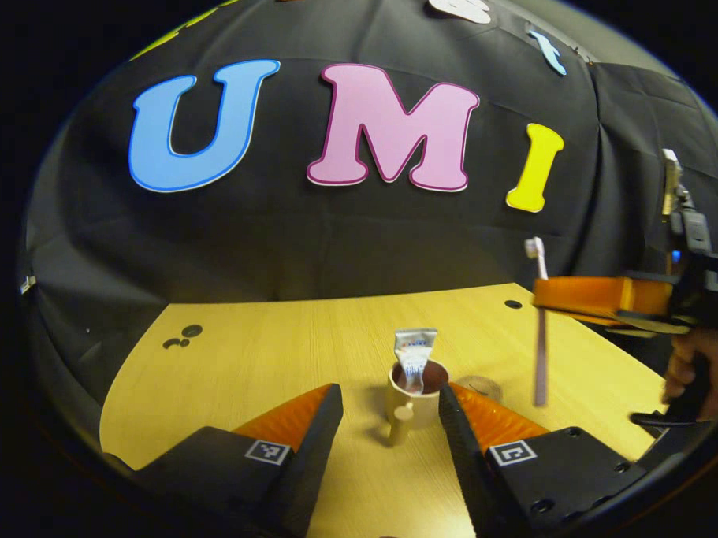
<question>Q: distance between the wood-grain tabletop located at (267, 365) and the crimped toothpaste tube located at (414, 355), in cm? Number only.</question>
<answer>26.9</answer>
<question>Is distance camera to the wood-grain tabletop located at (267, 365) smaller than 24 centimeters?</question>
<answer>no</answer>
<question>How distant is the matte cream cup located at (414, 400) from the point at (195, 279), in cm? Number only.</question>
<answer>55.0</answer>
